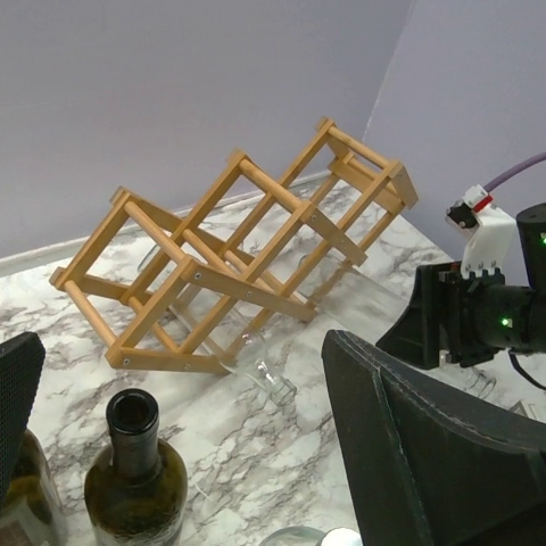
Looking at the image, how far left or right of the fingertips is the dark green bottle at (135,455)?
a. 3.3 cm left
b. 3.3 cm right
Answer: a. 3.3 cm left
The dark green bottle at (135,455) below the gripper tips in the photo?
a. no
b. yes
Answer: b. yes
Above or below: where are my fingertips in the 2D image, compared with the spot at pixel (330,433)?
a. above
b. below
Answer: a. above
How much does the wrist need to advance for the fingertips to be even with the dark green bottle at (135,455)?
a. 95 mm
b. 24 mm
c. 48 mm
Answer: b. 24 mm
